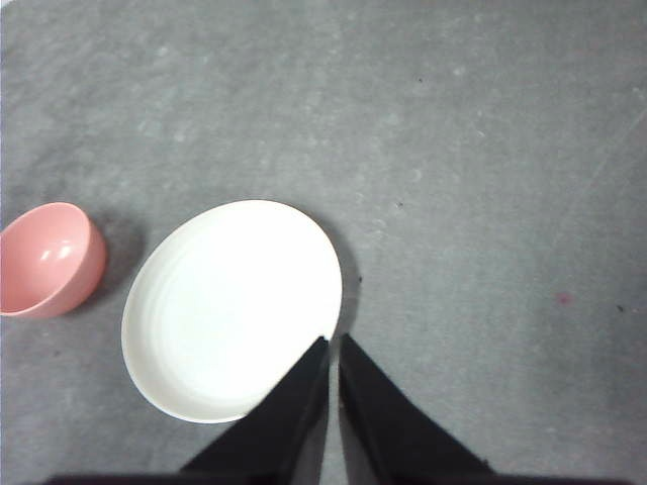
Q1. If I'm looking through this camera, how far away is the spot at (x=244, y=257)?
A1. Depth: 0.434 m.

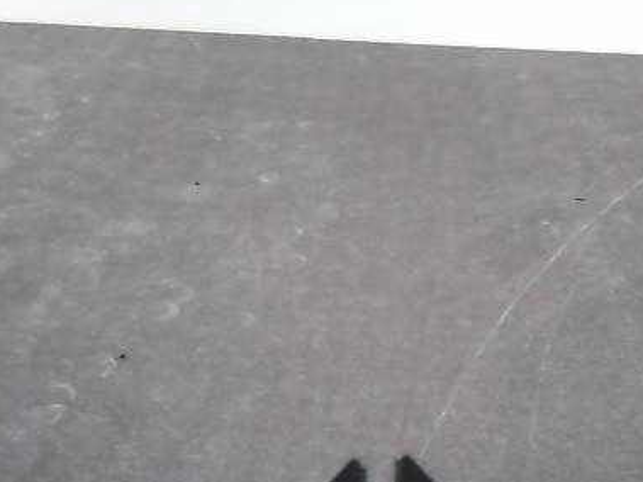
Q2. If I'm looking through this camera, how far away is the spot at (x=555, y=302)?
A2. Depth: 0.363 m.

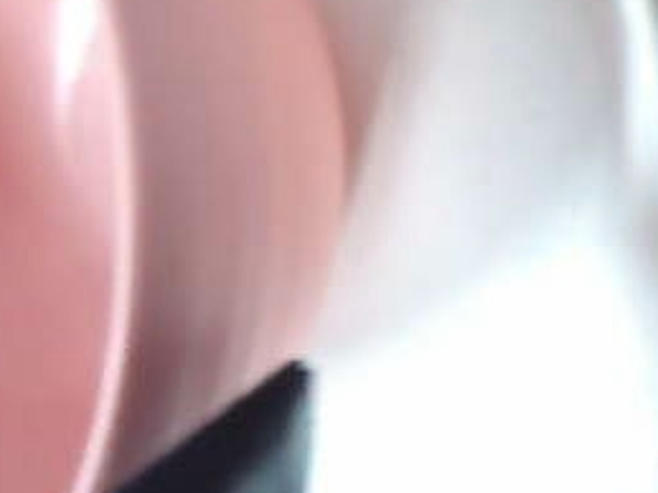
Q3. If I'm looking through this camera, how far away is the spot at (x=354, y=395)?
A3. Depth: 0.173 m.

